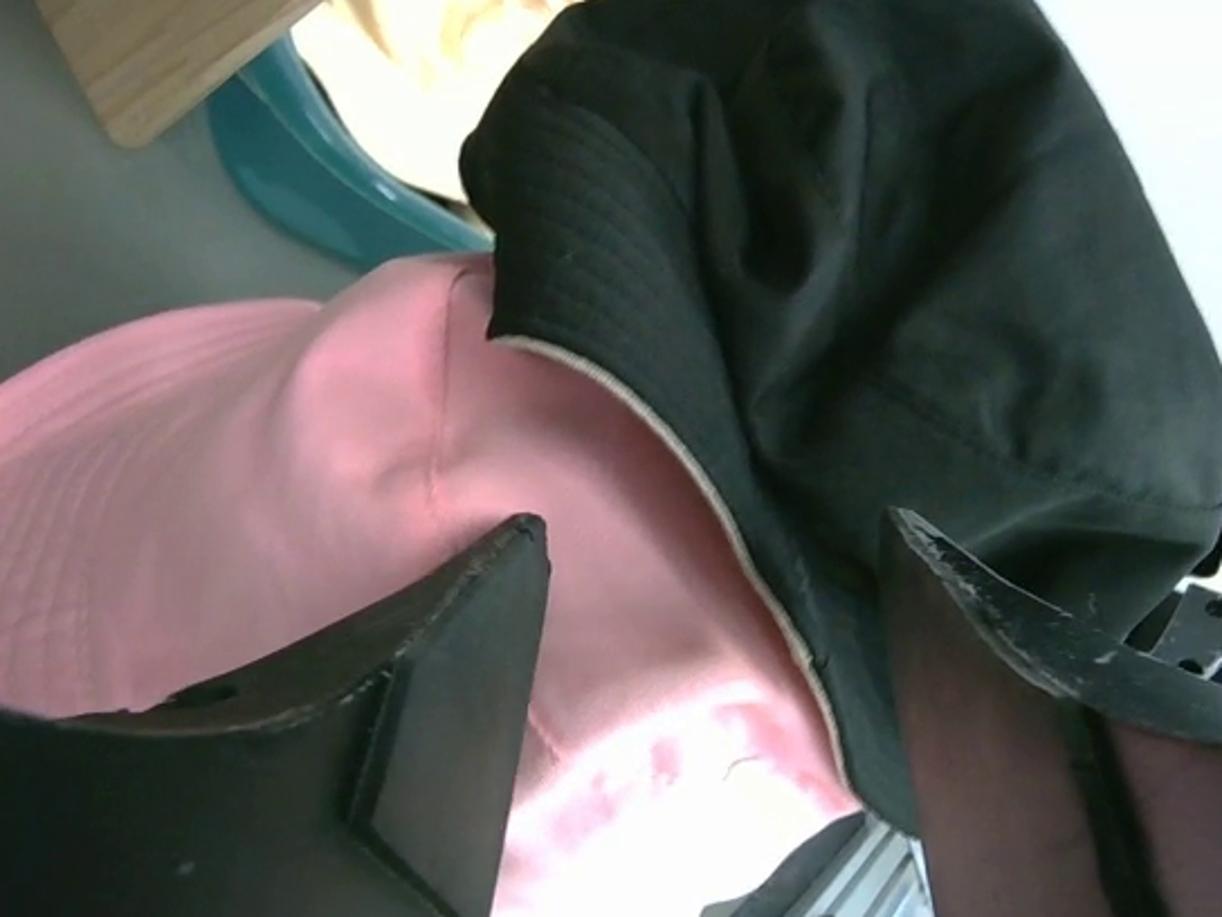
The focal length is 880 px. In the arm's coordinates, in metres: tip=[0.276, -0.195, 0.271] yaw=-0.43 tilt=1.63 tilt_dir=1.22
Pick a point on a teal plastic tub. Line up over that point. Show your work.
Teal plastic tub: pixel (311, 180)
Where the gripper would land: (631, 561)
Error right in the image ≈ -0.033 m
Error up in the image ≈ 0.263 m
Image right, in the arm's axes = (cos(yaw), sin(yaw)) = (cos(-0.43), sin(-0.43)) = (0.909, -0.417)
Image up, in the arm's axes = (-sin(yaw), cos(yaw)) = (0.417, 0.909)
Move = error right × image right + error up × image up = -0.033 × (0.909, -0.417) + 0.263 × (0.417, 0.909) = (0.080, 0.253) m
New position = tip + move = (0.276, -0.195) + (0.080, 0.253) = (0.356, 0.058) m
Length of the move = √(0.080² + 0.253²) = 0.265 m
Lined up before moving (within 0.02 m)? 0.265 ≥ 0.02, so no
